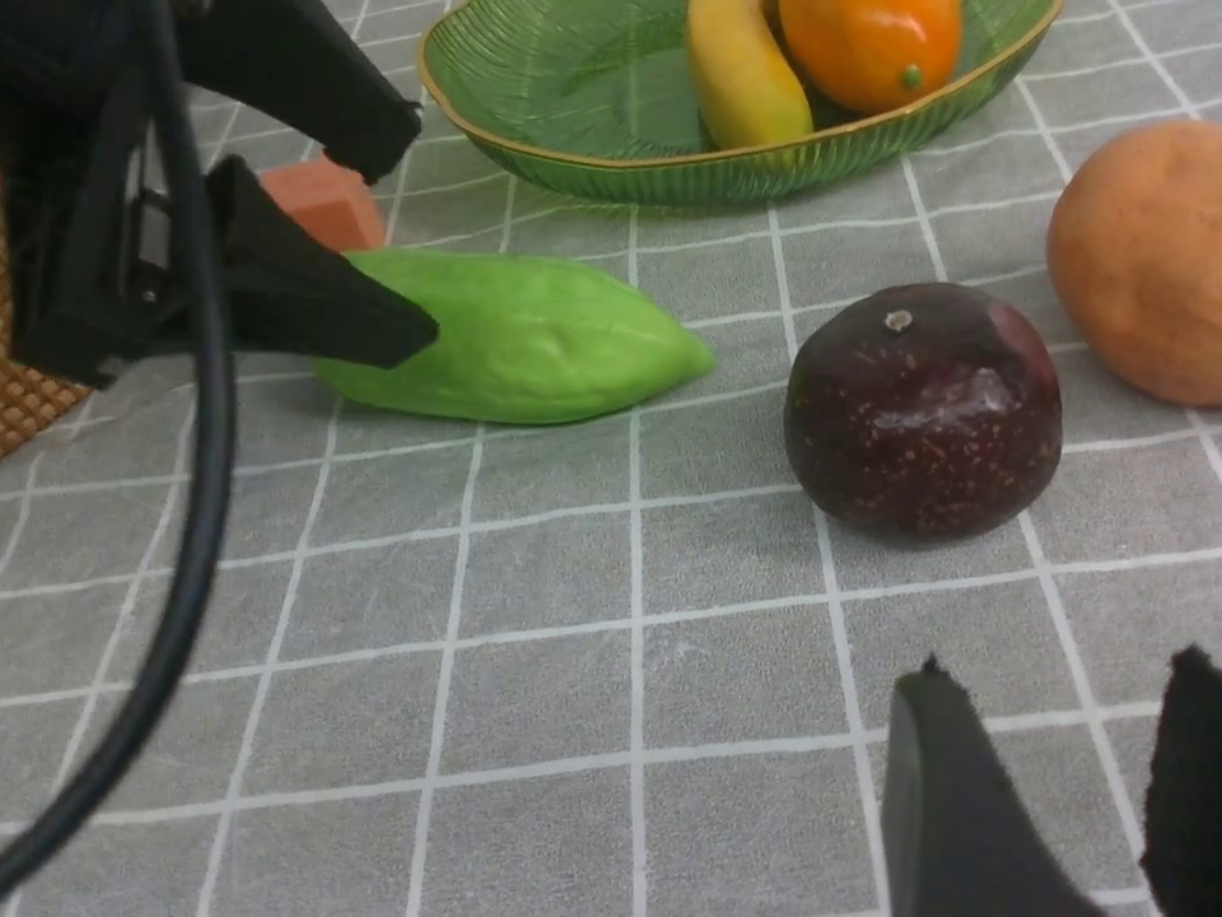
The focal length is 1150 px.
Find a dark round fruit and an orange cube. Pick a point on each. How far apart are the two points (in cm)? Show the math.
Dark round fruit: at (922, 409), depth ≈ 25.3 cm
Orange cube: at (325, 204), depth ≈ 40.2 cm
Gap across the image ≈ 18.5 cm
Depth gap = 40.2 - 25.3 = 14.9 cm
Total distance = √(gap across the image² + depth gap²) = √(18.5² + 14.9²) = 23.8 cm
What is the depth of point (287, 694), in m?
0.292
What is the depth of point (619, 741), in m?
0.260
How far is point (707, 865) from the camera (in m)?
0.234
